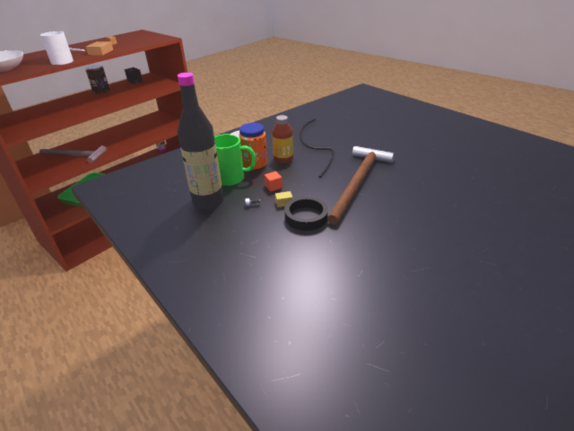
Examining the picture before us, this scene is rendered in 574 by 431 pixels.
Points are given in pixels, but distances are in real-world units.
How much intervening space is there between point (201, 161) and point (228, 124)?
2182 millimetres

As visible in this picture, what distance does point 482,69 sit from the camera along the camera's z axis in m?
3.690

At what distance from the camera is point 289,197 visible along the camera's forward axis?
0.911m

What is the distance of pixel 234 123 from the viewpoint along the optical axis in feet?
9.669

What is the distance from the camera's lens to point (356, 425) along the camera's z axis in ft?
1.696

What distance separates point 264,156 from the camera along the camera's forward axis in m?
1.050

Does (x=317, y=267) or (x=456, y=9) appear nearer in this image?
(x=317, y=267)

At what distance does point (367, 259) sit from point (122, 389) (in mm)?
978

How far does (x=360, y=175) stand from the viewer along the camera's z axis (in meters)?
0.979

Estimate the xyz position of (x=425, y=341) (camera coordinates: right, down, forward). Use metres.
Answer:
(0.219, 0.199, 0.616)

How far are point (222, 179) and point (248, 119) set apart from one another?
82.87 inches

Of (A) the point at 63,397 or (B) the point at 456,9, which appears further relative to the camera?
(B) the point at 456,9

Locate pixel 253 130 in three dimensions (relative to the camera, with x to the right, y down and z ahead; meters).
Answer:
(-0.087, -0.219, 1.005)

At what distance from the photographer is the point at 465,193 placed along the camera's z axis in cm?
94.4

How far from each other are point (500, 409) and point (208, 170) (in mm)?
678

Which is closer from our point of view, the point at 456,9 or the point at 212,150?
the point at 212,150

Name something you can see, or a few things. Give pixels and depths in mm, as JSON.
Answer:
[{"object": "mug", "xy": [231, 159], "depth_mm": 964}, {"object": "bottle", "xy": [282, 140], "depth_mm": 1049}]

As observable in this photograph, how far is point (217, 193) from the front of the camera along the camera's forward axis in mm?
914
